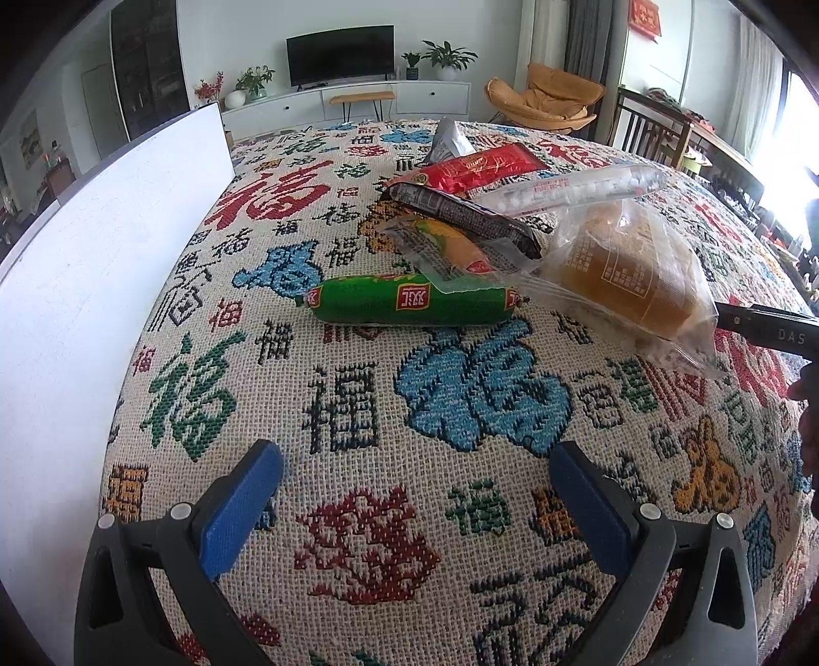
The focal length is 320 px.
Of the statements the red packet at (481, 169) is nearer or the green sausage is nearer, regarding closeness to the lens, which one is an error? The red packet is nearer.
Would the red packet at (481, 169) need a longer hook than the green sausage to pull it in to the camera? Yes.
